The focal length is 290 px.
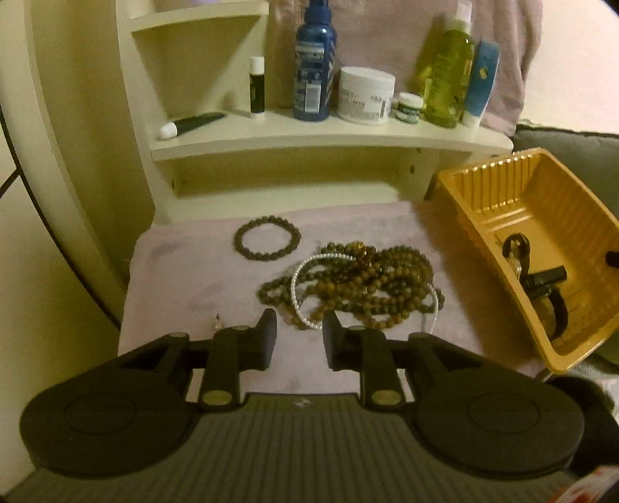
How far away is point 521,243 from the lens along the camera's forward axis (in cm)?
27.1

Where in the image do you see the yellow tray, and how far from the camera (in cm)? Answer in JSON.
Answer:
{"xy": [495, 197], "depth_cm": 33.8}

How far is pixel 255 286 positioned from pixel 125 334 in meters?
0.125

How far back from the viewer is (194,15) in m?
0.162

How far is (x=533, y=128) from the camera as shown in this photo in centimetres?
36.6

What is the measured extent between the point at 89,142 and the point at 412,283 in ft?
1.387

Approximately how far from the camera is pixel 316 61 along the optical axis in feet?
0.794

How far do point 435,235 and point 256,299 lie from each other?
215mm

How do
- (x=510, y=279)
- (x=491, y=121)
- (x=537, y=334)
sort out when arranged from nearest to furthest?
1. (x=537, y=334)
2. (x=510, y=279)
3. (x=491, y=121)

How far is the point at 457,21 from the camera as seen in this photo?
23.1 cm

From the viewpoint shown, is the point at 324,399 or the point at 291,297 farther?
the point at 291,297

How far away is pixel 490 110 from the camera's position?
0.358 m

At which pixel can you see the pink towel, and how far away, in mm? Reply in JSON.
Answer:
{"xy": [186, 283], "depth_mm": 249}

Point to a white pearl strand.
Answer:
(293, 287)

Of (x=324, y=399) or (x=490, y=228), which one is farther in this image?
(x=490, y=228)

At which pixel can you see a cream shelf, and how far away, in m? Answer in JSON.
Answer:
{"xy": [310, 136], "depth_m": 0.269}

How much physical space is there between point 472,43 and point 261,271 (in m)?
0.371

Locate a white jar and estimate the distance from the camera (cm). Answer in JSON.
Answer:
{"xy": [366, 95], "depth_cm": 27.0}

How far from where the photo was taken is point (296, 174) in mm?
398

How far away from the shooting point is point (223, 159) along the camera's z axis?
36.5cm

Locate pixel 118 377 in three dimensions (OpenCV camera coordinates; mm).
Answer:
(-49, 35, 59)

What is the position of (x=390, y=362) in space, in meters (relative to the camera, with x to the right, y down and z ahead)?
(0.025, 0.033, 0.077)

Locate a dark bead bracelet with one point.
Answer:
(268, 237)
